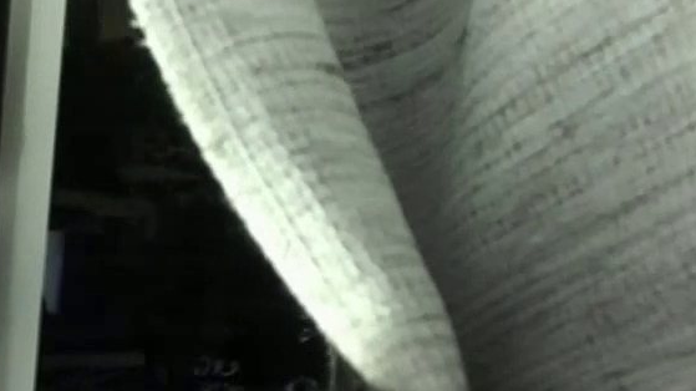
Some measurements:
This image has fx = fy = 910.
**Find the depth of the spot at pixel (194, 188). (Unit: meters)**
Around 1.428m.

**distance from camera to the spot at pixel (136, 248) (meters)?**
Around 1.468m.

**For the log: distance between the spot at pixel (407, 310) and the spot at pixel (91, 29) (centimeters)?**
Around 154.9cm.

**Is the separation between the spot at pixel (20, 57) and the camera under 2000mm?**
Yes.

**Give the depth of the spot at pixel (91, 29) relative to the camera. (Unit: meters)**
Around 1.579m.

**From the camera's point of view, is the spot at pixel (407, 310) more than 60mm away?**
Yes.

